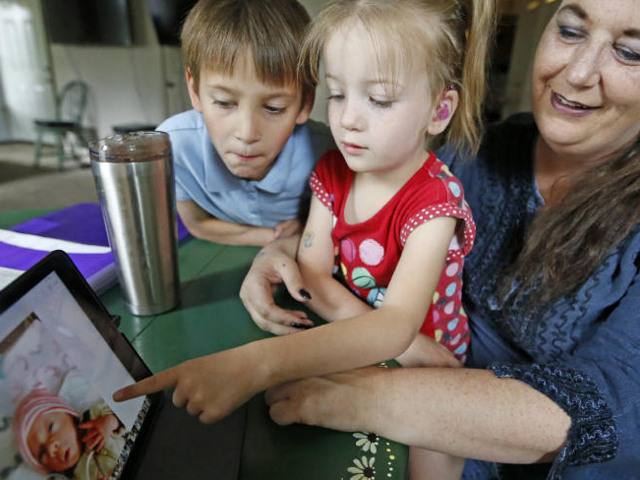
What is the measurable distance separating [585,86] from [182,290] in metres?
0.84

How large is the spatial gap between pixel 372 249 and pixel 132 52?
5889mm

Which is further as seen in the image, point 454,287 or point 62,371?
point 454,287

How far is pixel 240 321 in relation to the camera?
0.79m

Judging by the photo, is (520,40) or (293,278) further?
(520,40)

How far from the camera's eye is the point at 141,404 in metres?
0.54

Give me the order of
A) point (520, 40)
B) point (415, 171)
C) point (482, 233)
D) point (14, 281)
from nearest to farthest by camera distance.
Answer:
point (14, 281)
point (415, 171)
point (482, 233)
point (520, 40)

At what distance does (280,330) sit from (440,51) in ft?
1.79

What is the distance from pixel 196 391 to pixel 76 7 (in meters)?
6.74

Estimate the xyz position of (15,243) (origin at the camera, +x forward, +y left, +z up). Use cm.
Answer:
(95, 65, -1)

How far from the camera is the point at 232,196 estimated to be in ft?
3.82

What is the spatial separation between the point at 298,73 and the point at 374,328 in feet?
1.81

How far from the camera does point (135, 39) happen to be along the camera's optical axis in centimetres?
552

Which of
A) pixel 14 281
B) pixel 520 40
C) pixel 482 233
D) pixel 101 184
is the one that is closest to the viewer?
pixel 14 281

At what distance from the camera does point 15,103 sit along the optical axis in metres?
7.36

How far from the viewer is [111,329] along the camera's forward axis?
0.53 metres

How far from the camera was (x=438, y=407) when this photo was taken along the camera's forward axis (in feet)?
2.04

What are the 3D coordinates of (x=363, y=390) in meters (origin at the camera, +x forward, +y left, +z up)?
(0.62, -0.06, -0.22)

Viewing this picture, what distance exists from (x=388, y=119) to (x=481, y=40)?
0.74 feet

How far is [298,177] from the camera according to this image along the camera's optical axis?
110 cm

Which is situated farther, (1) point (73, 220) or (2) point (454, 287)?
(1) point (73, 220)

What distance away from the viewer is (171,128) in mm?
1160

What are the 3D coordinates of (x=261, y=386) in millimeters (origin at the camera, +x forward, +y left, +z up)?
(570, 76, -192)
